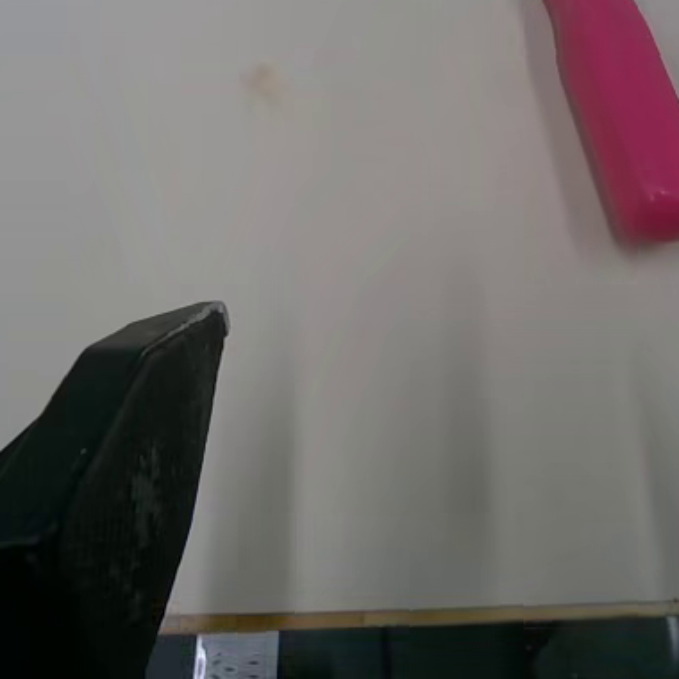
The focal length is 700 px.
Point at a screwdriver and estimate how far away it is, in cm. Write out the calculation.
Location: (620, 124)
Edges: (555, 45), (642, 16)
Size in pixels = sqrt((642 - 555)**2 + (45 - 16)**2) = 92 px
Actual size ~ 2.2 cm
Depth = focal length * actual size / size in pixels = 700 * 2.2 / 92 = 16.7 cm
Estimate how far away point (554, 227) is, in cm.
16.8
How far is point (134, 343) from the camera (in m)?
0.077
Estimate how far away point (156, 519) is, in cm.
7.2
